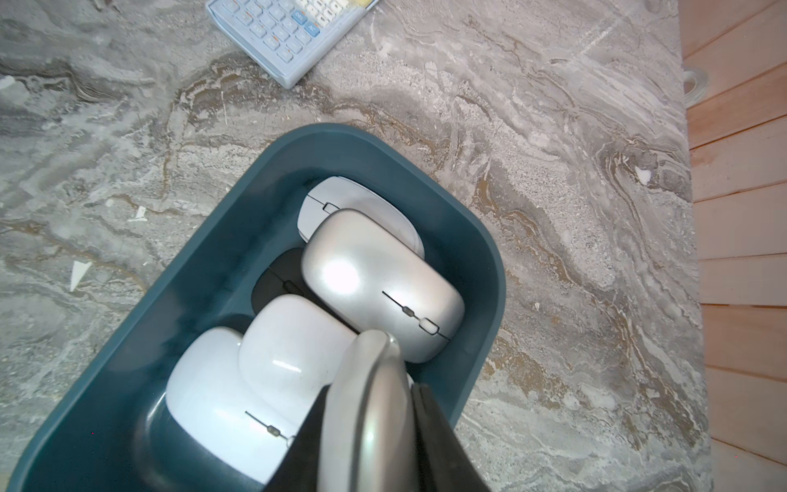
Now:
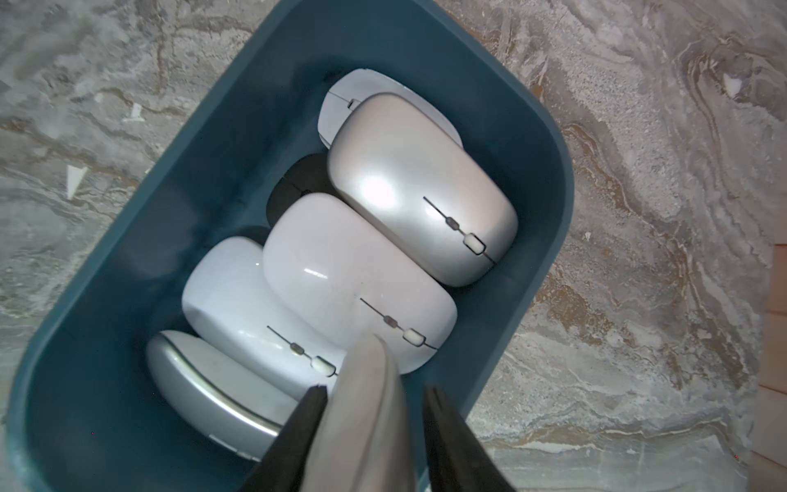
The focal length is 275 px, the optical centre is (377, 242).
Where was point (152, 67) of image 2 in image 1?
[158, 176]
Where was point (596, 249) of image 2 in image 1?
[546, 317]
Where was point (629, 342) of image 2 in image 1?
[585, 405]
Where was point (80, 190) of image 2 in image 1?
[82, 282]
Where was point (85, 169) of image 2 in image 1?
[89, 263]
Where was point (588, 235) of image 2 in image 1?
[537, 305]
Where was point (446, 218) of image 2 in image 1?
[403, 307]
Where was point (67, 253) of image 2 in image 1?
[62, 341]
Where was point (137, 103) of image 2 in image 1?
[142, 206]
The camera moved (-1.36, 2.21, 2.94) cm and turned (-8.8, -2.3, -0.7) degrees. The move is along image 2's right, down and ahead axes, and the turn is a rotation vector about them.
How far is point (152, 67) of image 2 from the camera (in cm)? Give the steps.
Match in image 1: (158, 176)
Lens distortion: small, but non-square pixels can throw off triangulation
Depth ≈ 16.4 cm
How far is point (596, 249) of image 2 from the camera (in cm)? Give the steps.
Match in image 1: (546, 317)
Lens distortion: small
Corrected for the turn = (546, 317) rotated by (8.8, 2.3, 0.7) degrees = (555, 277)
Disparity in x = 555 − 596 = -41 px
Pixels from centre = 555 − 377 = 178 px
Depth = (focal length × move right − pixels from centre × move ahead) ÷ disparity = (275 × (-1.36) − 178 × 2.94) ÷ (-41) = (-374 − 523.32) ÷ (-41) = -897.32 ÷ (-41) = 21.9 cm
